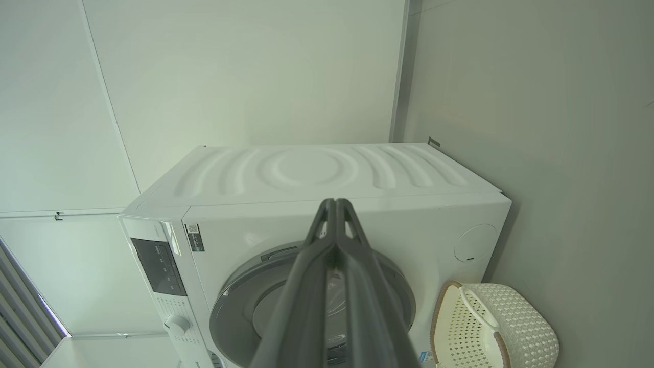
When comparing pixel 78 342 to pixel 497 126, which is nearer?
pixel 497 126

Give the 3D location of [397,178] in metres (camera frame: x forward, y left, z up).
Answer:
(0.651, -0.183, 0.062)

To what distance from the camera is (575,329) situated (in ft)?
1.420

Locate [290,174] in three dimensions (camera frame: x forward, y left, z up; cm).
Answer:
(64.7, 9.3, 7.0)

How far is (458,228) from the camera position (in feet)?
1.804

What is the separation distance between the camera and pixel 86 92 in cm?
87.5

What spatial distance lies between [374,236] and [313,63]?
29.03 inches

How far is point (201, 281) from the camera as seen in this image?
526 millimetres

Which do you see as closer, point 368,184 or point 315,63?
point 368,184

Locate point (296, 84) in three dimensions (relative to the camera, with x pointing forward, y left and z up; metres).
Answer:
(0.964, 0.115, 0.452)

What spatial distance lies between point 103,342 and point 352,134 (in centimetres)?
173.7

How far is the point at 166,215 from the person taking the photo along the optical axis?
46.3 cm

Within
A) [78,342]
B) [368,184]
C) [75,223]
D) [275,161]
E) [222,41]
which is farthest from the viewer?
[78,342]

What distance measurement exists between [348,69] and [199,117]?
607 millimetres

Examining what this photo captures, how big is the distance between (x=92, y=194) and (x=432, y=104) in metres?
1.424

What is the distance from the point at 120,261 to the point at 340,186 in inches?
47.58

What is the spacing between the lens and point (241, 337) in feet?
2.031

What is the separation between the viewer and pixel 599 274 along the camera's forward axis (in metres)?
0.396

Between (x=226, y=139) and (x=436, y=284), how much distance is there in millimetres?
911

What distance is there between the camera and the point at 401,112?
3.697 feet

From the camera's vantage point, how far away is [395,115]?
1.066 metres

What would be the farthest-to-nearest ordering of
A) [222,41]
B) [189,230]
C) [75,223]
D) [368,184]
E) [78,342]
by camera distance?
[78,342], [75,223], [222,41], [368,184], [189,230]
